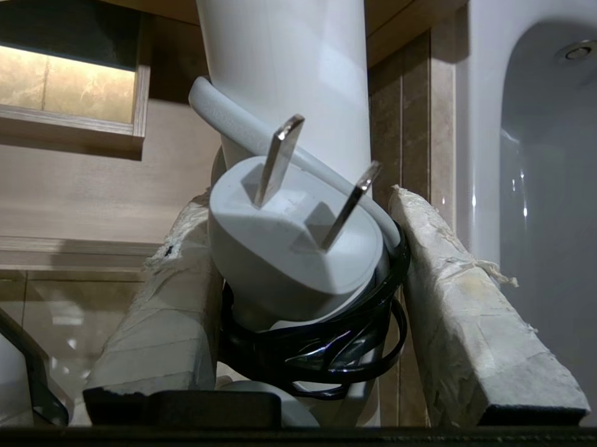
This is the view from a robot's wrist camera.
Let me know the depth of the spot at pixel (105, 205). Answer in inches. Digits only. 26.7
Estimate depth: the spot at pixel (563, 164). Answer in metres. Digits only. 1.076
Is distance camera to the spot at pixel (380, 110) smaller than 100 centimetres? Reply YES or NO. YES.
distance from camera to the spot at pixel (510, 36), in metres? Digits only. 0.647
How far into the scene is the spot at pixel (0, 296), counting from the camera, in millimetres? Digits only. 790
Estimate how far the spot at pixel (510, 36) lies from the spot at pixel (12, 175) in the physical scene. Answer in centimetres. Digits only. 82.0
